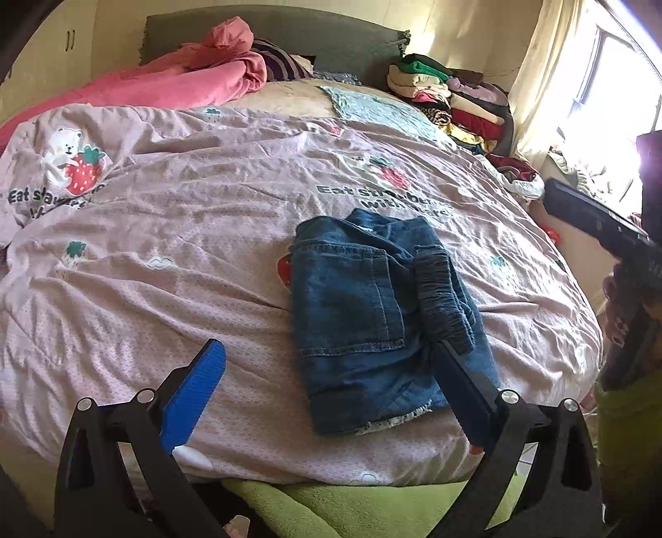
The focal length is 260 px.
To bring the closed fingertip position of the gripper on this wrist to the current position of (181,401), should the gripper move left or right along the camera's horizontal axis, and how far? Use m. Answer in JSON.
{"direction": "left", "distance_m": 0.048}

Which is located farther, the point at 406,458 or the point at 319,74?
the point at 319,74

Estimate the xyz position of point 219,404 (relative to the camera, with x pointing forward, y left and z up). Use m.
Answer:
(0.156, 0.079, -0.096)

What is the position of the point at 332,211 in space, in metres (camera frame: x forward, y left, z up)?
(0.323, -0.005, 0.079)

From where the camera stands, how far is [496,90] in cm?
126.9

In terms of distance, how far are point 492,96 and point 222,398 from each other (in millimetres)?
2248

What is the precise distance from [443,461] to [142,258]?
1.171 ft

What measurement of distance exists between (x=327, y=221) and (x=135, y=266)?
0.658 ft

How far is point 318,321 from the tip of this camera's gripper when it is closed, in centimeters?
5.9

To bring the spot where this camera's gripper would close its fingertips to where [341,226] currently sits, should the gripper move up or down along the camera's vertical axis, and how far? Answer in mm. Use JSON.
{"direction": "up", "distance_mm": 80}

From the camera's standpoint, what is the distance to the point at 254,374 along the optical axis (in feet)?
0.578

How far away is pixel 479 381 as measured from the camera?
0.240 feet

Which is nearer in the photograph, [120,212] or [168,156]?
[120,212]

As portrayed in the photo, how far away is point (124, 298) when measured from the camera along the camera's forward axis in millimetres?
173

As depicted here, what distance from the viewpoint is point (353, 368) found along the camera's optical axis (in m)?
0.165

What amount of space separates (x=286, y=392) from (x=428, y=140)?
0.799 m

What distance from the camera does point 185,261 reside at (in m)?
0.227

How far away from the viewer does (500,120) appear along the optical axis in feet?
4.397

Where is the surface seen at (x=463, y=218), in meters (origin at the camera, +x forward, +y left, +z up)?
(0.410, -0.247, 0.099)

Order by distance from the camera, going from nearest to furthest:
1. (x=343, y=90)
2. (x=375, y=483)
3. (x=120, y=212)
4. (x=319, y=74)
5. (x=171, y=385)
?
(x=171, y=385) < (x=375, y=483) < (x=120, y=212) < (x=343, y=90) < (x=319, y=74)

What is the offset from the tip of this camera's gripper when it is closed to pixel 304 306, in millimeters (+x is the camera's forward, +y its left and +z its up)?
(68, 18, 8)

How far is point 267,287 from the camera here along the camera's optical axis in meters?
0.230

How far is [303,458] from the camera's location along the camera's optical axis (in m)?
0.144

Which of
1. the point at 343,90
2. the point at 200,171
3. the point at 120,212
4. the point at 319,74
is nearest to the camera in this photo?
the point at 120,212

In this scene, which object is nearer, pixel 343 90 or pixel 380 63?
pixel 343 90

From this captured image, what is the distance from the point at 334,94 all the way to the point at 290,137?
32.58 inches

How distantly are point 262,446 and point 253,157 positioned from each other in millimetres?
380
